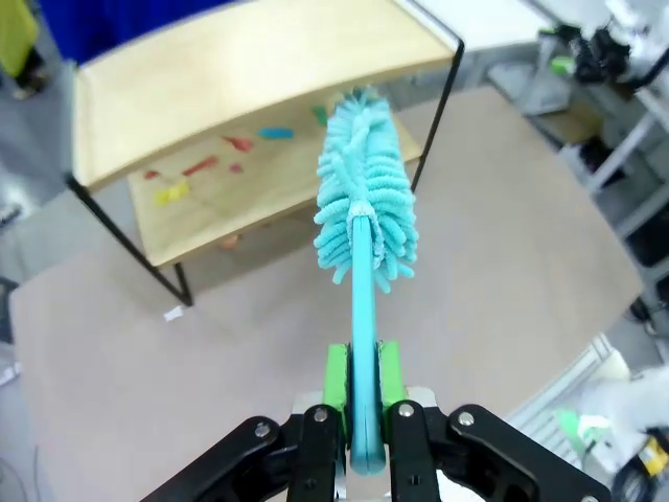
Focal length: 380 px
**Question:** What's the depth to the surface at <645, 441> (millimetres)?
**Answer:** It's about 563 millimetres away.

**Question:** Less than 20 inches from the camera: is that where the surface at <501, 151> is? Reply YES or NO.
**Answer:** NO.

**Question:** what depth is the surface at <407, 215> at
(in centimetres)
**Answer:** Around 21.9 centimetres.

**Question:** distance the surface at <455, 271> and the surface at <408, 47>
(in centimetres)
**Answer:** 38.7 centimetres

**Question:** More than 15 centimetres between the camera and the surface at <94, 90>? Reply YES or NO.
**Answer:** YES.

